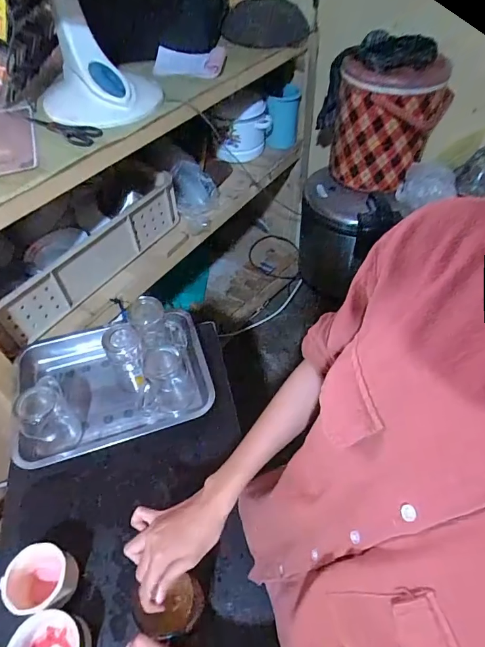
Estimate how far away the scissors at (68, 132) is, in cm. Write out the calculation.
Edges: (28, 119), (102, 132)
Physical size across the view ≈ 15.7 cm
Size in the image = sqrt((102 - 28)^2 + (132 - 119)^2) = 75 px
Focal length ≈ 400 px
Depth = focal length * physical size / size in the image = 400 * 15.7 / 75 = 83.7 cm
